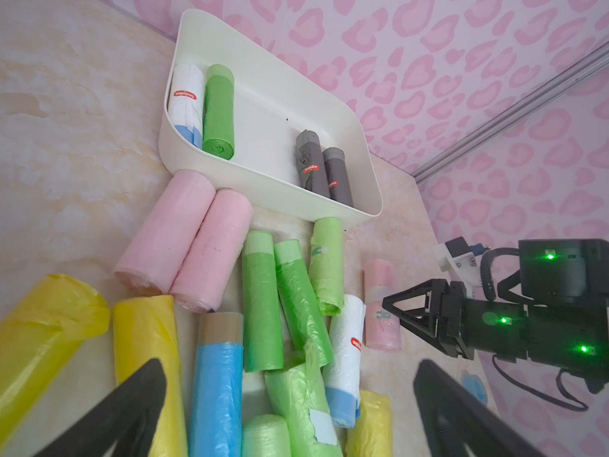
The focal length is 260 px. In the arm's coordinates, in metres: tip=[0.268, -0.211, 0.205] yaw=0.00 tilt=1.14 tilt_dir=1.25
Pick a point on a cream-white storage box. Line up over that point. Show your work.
Cream-white storage box: at (267, 186)
Going straight down, the gripper lands at: (164, 391)
Error right in the picture ≈ 0.058 m
Error up in the picture ≈ 0.210 m
Picture right, in the arm's axes = (cos(yaw), sin(yaw)) = (cos(0.00), sin(0.00)) = (1.000, 0.000)
Picture up, in the arm's axes = (-sin(yaw), cos(yaw)) = (0.000, 1.000)
Move = error right × picture right + error up × picture up = 0.058 × (1.000, 0.000) + 0.210 × (0.000, 1.000) = (0.058, 0.210) m
New position = tip + move = (0.268, -0.211) + (0.058, 0.210) = (0.326, -0.001) m
Length of the move = √(0.058² + 0.210²) = 0.218 m
Lined up to begin with (within 0.02 m)? 0.218 ≥ 0.02, so no
